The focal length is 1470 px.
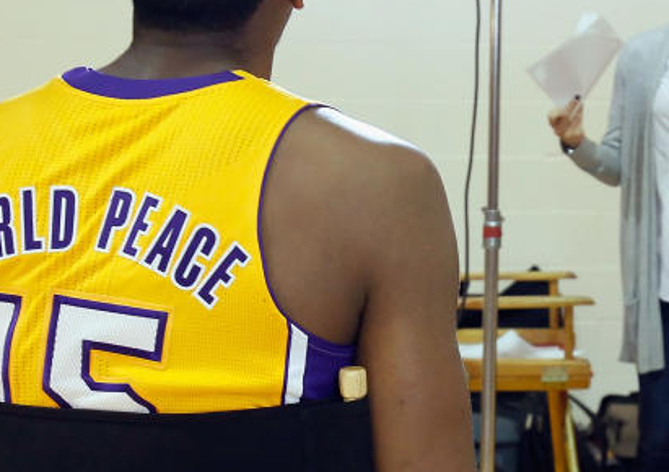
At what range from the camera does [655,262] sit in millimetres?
3125

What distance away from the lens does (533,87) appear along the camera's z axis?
507 centimetres

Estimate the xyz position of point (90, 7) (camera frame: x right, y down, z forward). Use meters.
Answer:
(-0.83, -0.78, 5.17)

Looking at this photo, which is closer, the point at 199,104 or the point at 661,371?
the point at 199,104

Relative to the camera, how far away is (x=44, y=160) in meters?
1.30

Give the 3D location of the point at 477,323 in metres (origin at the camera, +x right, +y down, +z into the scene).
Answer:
(0.46, 0.28, 4.66)

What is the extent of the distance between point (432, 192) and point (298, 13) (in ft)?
12.3

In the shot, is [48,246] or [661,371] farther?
[661,371]

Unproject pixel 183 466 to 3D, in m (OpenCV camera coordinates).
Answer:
(-0.12, 0.19, 1.22)

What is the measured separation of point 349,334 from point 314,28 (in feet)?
12.8

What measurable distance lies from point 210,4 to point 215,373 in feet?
1.15

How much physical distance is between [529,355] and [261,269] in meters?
2.23

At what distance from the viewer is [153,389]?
4.07 feet

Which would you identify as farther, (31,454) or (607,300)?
(607,300)

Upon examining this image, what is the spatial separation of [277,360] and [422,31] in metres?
3.95

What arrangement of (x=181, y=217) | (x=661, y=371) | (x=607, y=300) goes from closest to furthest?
(x=181, y=217) < (x=661, y=371) < (x=607, y=300)

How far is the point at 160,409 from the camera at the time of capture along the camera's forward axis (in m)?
1.25

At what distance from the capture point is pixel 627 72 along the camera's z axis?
325 centimetres

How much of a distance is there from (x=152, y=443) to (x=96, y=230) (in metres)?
0.19

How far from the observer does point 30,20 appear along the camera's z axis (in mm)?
5187

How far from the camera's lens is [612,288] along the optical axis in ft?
16.8

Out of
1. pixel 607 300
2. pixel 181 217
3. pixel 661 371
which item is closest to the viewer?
pixel 181 217

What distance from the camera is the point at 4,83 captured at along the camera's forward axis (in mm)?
5239
